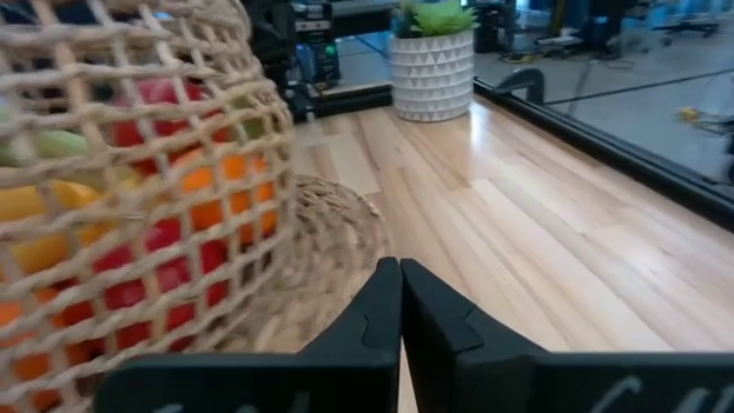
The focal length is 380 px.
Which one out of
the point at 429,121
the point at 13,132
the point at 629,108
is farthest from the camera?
the point at 629,108

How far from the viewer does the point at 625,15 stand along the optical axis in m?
3.82

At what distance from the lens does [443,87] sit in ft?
1.90

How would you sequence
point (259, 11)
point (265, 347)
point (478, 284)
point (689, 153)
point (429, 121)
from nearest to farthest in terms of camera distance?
point (265, 347), point (478, 284), point (259, 11), point (429, 121), point (689, 153)

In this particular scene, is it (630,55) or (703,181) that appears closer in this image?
(703,181)

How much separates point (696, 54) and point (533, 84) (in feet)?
13.99

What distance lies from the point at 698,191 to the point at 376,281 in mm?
388

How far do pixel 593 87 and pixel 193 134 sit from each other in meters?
3.66

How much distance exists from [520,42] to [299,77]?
14.539 ft

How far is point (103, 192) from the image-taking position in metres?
0.17

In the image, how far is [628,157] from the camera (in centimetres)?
40.4

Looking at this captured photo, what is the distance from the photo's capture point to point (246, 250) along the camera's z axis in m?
0.24

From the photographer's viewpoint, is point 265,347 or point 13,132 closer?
point 13,132

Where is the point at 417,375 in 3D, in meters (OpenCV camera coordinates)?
(0.012, 0.039, 0.087)

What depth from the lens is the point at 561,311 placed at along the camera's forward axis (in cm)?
26.2

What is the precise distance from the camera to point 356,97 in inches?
28.85

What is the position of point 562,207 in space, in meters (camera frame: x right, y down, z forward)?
(0.188, 0.001, 0.367)

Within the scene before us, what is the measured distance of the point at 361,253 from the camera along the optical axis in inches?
12.70

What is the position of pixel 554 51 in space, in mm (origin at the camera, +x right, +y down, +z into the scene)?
(2094, -1738, 4245)

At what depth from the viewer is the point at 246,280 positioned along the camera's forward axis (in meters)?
0.24

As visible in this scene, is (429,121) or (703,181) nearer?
(703,181)

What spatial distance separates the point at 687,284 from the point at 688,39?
5.29m

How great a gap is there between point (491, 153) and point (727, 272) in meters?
0.26
